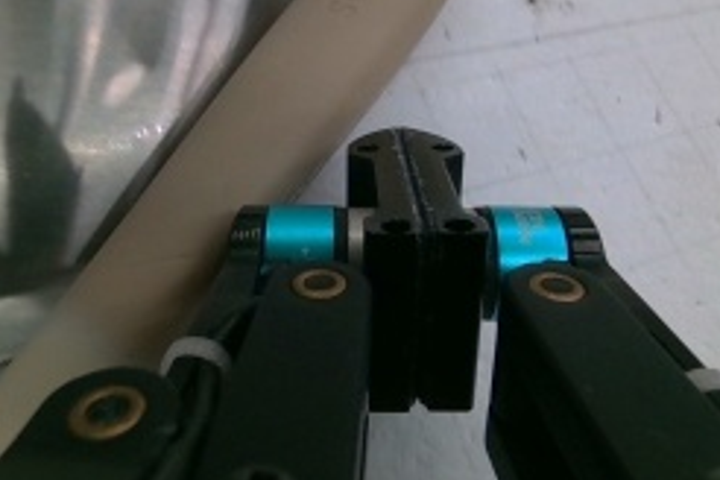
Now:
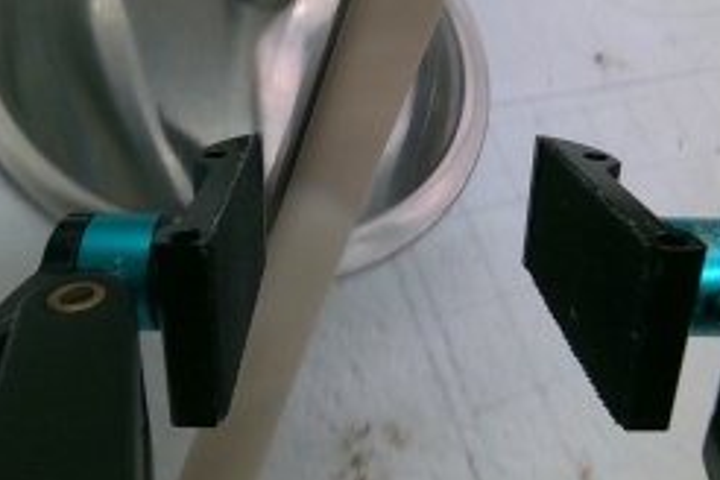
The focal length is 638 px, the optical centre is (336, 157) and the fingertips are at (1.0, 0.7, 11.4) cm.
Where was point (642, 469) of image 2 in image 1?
out of view
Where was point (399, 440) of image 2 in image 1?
out of view
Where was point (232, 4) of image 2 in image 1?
out of view
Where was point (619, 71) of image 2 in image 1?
[563, 16]
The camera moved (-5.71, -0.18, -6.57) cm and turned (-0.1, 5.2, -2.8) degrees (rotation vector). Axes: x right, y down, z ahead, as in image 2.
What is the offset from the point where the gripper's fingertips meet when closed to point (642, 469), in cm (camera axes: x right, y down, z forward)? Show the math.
In image 1: out of view, so can't triangulate
Depth ~ 15.7 cm
Right of the camera = (x - centre x) * depth / focal length = (642 - 336) * 15.7 / 638 = 7.5 cm
Down from the camera = (y - centre y) * depth / focal length = (469 - 157) * 15.7 / 638 = 7.7 cm
From the fingertips = (right, down, depth) - fingertips = (7.5, 7.7, 15.7) - (1.0, 0.7, 11.4) = (6.5, 7.0, 4.3) cm
Is that point where the fingertips would close? no
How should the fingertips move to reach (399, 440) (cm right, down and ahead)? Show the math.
In image 1: out of view, so can't triangulate
Depth ~ 14.2 cm
Right of the camera = (x - centre x) * depth / focal length = (399 - 336) * 14.2 / 638 = 1.4 cm
Down from the camera = (y - centre y) * depth / focal length = (440 - 157) * 14.2 / 638 = 6.3 cm
From the fingertips = (right, down, depth) - fingertips = (1.4, 6.3, 14.2) - (1.0, 0.7, 11.4) = (0.4, 5.6, 2.8) cm
Is that point where the fingertips would close? no
